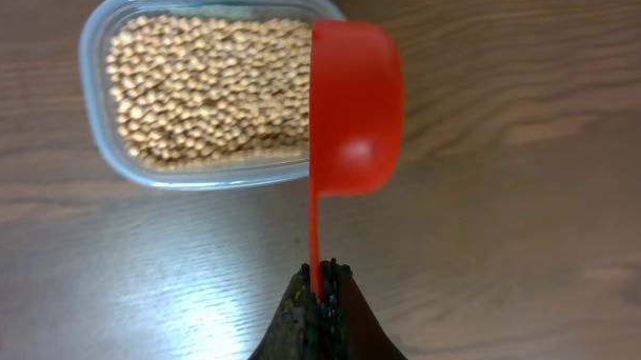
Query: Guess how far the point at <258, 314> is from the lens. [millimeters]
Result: Roughly 316 mm from the viewpoint.
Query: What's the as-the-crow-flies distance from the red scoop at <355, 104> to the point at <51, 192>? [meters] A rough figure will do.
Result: 0.27 m or so.
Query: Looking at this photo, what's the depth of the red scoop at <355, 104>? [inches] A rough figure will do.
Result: Depth: 4 in.
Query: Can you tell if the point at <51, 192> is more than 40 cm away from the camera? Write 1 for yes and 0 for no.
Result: 0
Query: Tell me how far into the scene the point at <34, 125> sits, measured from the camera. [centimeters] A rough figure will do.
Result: That's 24 cm.
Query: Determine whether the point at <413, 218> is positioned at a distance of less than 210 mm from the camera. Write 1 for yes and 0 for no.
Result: 0
